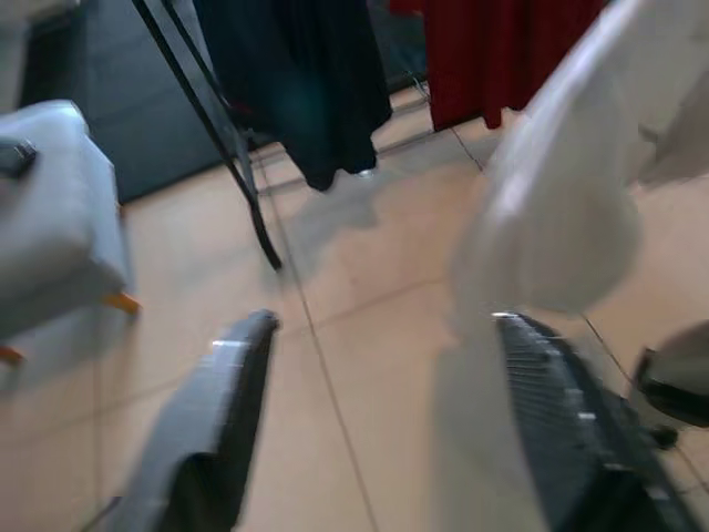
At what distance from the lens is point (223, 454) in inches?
2.77

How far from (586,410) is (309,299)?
1.018 meters

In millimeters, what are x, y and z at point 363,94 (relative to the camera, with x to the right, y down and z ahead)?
(17, -338, 879)

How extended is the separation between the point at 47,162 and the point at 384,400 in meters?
0.869

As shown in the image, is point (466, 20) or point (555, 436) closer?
point (555, 436)

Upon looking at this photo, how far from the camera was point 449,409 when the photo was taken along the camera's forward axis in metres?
0.895

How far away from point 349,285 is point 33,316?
26.70 inches

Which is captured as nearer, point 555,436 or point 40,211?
point 555,436

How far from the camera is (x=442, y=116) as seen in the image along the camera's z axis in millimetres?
1070

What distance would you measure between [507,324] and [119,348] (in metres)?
1.139

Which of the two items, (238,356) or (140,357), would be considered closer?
(238,356)

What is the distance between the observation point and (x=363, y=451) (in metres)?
0.889

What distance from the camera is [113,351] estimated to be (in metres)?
1.061

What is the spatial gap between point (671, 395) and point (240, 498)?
609 mm

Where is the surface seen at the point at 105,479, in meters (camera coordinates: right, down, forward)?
(-0.516, 0.441, 0.919)

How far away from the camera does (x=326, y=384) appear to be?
3.182 ft

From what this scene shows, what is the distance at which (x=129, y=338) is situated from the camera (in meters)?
1.071

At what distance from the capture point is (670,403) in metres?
0.532

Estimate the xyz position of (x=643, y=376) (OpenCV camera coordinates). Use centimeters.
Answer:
(36.8, 14.1, 56.4)

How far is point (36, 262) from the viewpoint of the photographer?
2.759 ft

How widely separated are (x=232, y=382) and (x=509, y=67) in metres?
0.984
